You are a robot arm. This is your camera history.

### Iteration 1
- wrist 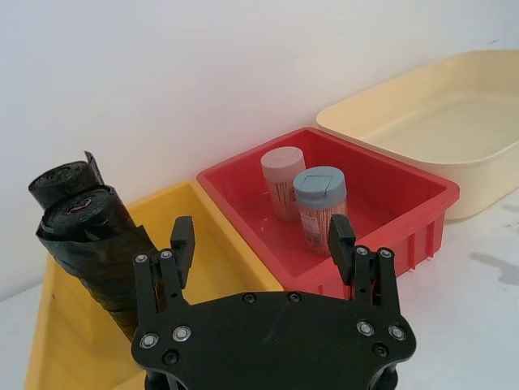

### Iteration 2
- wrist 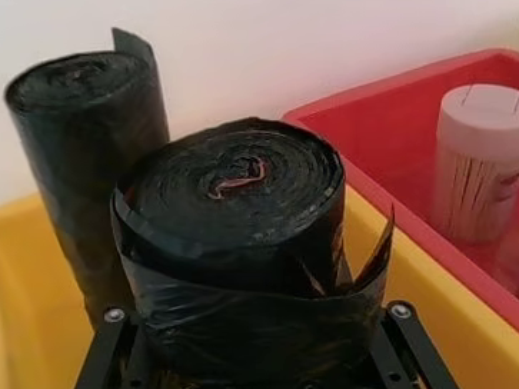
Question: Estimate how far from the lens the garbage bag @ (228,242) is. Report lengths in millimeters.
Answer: 119 mm.

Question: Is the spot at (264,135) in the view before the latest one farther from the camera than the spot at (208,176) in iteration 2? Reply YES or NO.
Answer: YES.

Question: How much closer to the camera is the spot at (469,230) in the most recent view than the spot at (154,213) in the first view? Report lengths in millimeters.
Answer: 65 mm.

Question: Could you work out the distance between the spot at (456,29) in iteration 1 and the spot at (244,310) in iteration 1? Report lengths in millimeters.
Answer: 757 mm.

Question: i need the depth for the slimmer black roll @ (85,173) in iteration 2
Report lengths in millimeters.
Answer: 181 mm.

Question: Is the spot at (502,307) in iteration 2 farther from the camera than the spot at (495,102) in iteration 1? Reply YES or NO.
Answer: NO.

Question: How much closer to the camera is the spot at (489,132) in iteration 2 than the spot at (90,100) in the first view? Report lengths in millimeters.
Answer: 54 mm.

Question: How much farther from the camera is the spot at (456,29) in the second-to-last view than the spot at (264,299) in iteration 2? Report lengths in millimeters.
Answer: 515 mm.

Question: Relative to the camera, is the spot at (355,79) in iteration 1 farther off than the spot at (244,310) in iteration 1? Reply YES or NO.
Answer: YES.

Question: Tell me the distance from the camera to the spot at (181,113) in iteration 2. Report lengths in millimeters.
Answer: 354 mm.

